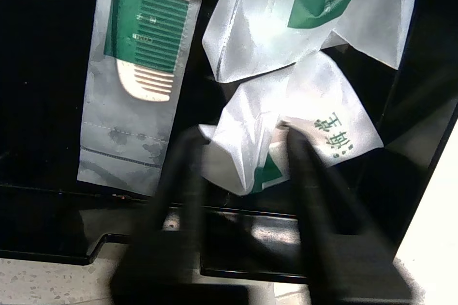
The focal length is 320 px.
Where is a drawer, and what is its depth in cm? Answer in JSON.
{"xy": [421, 71], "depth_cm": 11.9}
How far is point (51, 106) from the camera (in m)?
0.14
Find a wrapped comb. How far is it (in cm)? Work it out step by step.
Position in the image: (137, 71)
Opposite edges: (88, 65), (180, 86)
Size in the image = √((180 - 88)² + (86 - 65)²) = 94 px
Actual size ≈ 4.0 cm
Distance from the camera = focal length · actual size / size in the image = 320 · 4.0 / 94 = 13.6 cm
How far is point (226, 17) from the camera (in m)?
0.10
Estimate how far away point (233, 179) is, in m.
0.12
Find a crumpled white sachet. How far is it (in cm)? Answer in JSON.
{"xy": [238, 152], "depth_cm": 11.4}
